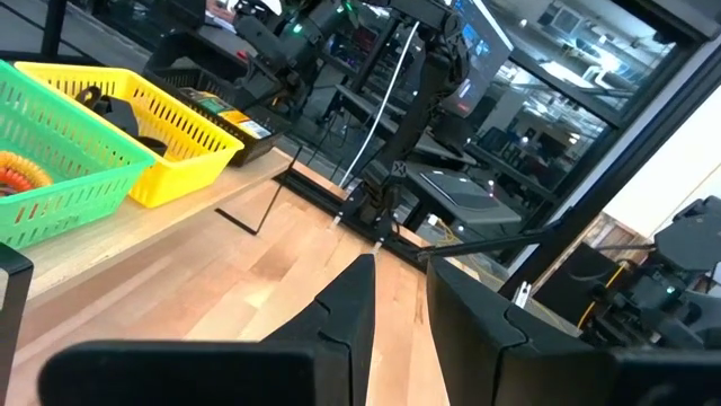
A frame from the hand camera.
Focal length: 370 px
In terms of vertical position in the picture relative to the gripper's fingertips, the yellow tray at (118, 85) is further up.
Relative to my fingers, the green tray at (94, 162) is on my left.
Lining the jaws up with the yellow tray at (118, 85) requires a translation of 27 centimeters left and 5 centimeters up.
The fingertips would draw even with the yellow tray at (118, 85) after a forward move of 30 centimeters.
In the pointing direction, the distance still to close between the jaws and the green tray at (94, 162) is 19 centimeters.
